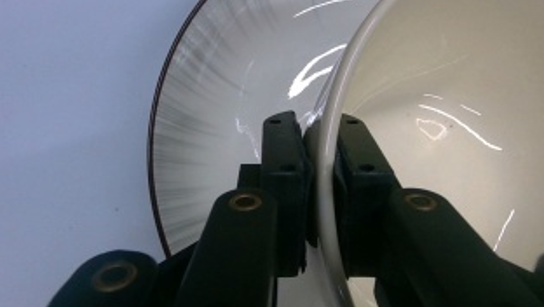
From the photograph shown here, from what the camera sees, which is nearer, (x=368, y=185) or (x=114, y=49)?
(x=368, y=185)

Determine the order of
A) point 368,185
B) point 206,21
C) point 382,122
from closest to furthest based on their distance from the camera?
1. point 368,185
2. point 206,21
3. point 382,122

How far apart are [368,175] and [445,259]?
0.025 metres

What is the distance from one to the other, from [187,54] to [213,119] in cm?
2.4

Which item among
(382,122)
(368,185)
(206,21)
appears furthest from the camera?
(382,122)

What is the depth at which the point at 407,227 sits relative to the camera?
68 mm

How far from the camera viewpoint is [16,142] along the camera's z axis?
13.9 centimetres

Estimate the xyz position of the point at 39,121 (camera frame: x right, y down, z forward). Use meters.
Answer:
(-0.085, -0.012, 0.142)

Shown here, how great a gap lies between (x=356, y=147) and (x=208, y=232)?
0.139ft

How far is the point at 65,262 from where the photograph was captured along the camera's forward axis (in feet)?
0.442

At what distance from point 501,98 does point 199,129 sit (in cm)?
12.0

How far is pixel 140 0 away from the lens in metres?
0.156

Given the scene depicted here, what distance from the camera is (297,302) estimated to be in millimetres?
133

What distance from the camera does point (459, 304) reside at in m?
0.051

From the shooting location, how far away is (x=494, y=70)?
14.4 cm

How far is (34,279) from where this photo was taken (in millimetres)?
132

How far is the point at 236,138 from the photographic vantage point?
143 millimetres

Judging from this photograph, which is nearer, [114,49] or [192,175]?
[192,175]

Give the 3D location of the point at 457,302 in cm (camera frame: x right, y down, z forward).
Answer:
(2.6, 2.1, 5.1)

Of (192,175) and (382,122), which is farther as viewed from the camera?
(382,122)

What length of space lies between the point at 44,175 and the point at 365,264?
4.65 inches

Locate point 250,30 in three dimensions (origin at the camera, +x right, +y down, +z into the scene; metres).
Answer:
(-0.008, -0.046, 0.142)

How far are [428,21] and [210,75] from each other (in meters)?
0.075
